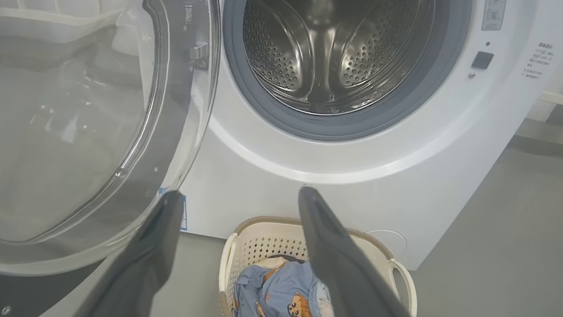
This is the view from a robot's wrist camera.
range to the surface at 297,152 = 51.5 cm
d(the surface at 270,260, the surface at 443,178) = 33.6 cm
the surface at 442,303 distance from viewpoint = 62.7 cm
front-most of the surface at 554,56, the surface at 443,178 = the surface at 554,56
